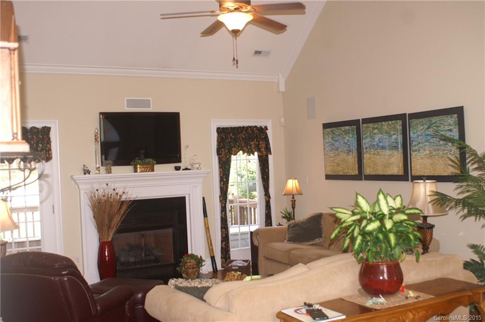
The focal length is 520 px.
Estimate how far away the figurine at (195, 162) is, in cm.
719.9
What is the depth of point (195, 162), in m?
7.154
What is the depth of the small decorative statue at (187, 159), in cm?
712.6
